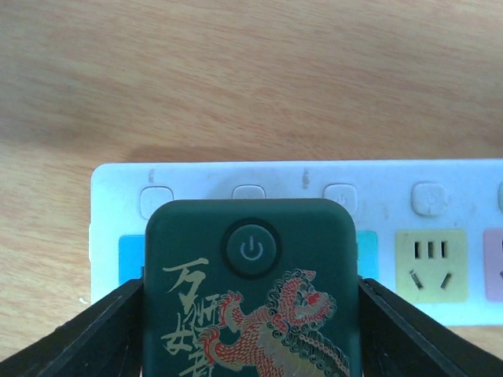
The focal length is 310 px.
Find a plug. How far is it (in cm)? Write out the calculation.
Pixel: (430, 257)
Endpoints: (431, 230), (432, 302)
Size in pixels = √((432 − 431)² + (302 − 230)²) = 72 px
Actual size ≈ 3.3 cm
Depth = focal length × actual size / size in pixels = 310 × 3.3 / 72 = 14.2 cm
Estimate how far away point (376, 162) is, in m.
0.144
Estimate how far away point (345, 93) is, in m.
0.174
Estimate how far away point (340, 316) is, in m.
0.077
